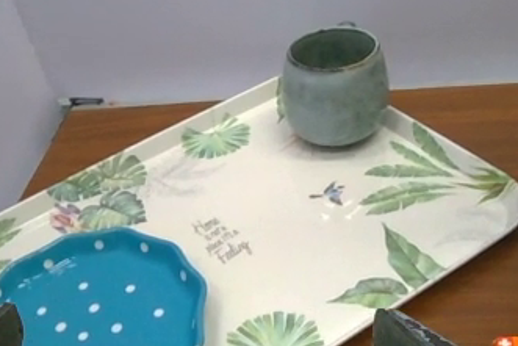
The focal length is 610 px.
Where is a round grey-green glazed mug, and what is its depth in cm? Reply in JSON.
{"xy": [334, 80], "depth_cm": 50.6}
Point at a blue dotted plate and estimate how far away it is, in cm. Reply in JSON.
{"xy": [108, 302], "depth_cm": 46.4}
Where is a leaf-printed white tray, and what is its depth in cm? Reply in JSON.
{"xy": [305, 237], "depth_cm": 49.1}
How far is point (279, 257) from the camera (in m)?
0.481
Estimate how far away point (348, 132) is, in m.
0.539
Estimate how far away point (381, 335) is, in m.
0.142
